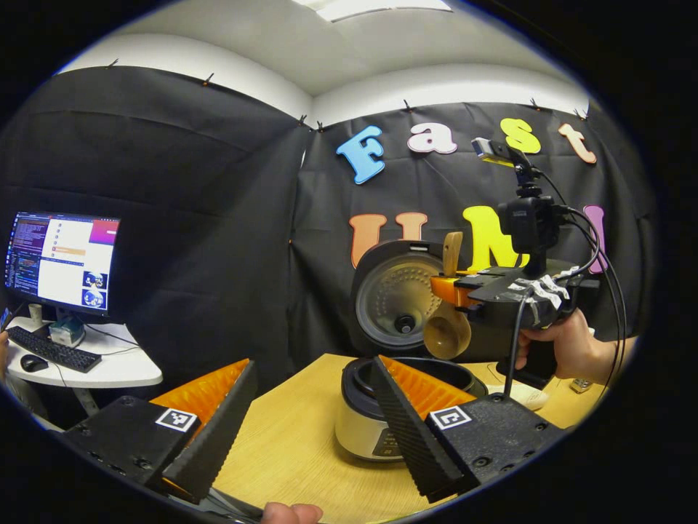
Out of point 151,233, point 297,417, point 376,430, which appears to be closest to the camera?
point 376,430

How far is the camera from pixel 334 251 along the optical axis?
91.8 centimetres

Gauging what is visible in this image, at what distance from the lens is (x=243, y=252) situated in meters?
0.813

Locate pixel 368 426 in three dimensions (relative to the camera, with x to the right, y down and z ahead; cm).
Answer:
(2.9, 20.2, 19.0)

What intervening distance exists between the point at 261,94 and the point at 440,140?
146.6 centimetres

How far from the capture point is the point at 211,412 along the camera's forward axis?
0.067 m

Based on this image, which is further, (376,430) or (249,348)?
(249,348)

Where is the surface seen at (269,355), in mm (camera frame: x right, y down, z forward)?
(-322, 447, 849)

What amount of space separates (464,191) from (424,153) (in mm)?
268

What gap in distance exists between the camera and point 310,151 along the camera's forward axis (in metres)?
1.102

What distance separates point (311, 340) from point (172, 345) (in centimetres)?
55.1

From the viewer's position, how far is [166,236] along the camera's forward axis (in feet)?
1.892

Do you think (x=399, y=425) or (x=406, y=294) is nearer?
(x=399, y=425)

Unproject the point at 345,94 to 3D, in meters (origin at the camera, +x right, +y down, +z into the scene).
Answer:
(0.044, -1.721, 1.564)

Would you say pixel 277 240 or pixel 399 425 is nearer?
pixel 399 425

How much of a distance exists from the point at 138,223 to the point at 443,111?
1.362m

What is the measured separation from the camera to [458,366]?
0.308 m

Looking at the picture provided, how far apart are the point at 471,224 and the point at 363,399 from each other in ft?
2.344

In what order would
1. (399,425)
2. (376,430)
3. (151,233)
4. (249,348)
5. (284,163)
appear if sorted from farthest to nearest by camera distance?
(284,163), (249,348), (151,233), (376,430), (399,425)

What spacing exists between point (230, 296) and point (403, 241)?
26.97 inches

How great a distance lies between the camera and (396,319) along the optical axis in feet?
1.288

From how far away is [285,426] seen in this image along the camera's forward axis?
0.298 m

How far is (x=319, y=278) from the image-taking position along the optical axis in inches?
35.62
